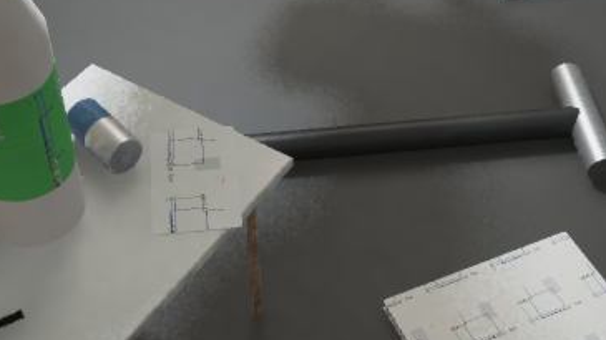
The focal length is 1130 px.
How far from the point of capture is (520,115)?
2.959 ft

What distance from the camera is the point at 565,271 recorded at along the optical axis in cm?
81.6

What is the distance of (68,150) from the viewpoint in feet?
2.106

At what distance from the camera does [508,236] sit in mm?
850

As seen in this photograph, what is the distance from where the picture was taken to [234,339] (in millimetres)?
792

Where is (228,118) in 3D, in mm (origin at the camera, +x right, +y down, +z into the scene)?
(-63, -43, 942)

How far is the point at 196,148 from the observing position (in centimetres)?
71.7

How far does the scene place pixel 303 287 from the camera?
821mm

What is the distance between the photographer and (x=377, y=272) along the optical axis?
2.721 feet
